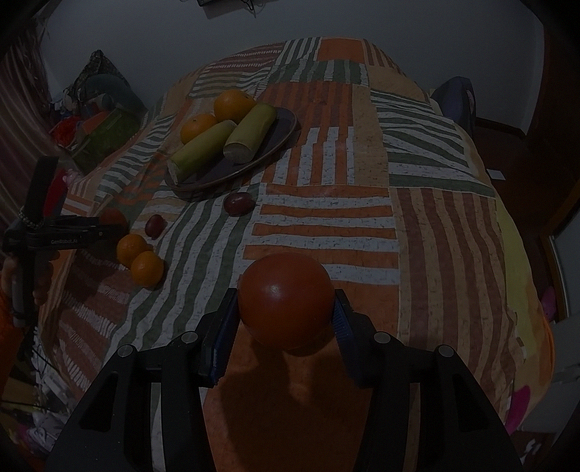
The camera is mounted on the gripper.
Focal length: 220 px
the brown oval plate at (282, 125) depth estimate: 10.3 inches.
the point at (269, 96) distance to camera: 13.7 inches.
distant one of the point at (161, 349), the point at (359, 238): The point at (359, 238).
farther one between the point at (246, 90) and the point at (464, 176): The point at (246, 90).
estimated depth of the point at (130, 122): 47.4 inches.
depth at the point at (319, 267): 4.3 inches.
